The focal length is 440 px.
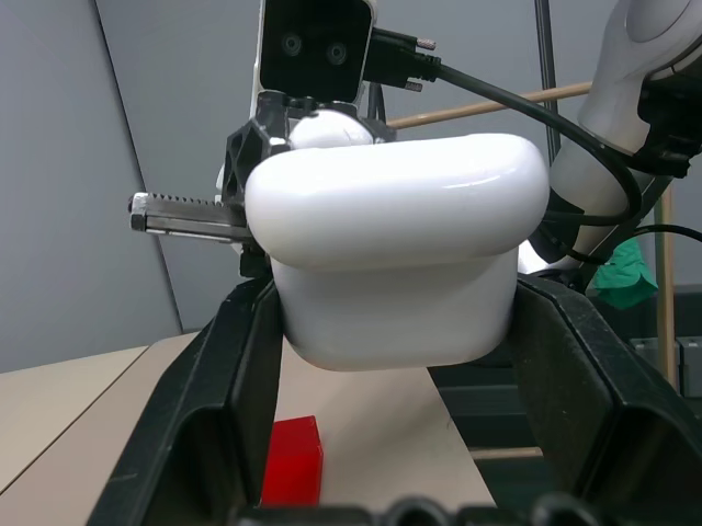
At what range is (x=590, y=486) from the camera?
0.210 ft

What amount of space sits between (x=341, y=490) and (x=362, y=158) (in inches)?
10.47

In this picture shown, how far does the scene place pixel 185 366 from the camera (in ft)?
0.216

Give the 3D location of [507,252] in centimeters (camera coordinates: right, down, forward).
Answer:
(3.0, -0.2, 8.1)

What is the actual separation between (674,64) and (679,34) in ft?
0.044

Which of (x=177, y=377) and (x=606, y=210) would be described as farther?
(x=606, y=210)

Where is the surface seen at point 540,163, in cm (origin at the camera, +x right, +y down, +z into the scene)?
(3.1, -1.7, 7.1)

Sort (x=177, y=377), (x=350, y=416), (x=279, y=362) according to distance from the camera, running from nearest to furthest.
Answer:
(x=177, y=377)
(x=279, y=362)
(x=350, y=416)

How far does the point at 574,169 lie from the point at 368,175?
0.260 metres

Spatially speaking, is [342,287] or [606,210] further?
[606,210]

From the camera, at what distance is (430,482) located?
0.884 feet

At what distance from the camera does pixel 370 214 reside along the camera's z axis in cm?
6.8

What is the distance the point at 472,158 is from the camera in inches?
2.68

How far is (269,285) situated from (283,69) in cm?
11.4

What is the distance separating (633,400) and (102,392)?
601 mm

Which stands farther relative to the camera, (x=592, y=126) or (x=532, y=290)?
(x=592, y=126)

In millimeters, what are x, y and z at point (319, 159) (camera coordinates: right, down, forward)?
(-5, -17, 70)

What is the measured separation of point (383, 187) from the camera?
0.067 m

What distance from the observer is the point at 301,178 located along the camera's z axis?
69mm

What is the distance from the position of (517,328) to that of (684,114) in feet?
0.714

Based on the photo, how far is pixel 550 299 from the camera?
0.260 feet

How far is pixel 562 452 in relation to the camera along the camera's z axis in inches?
2.69

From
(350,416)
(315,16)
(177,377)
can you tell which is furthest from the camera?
(350,416)
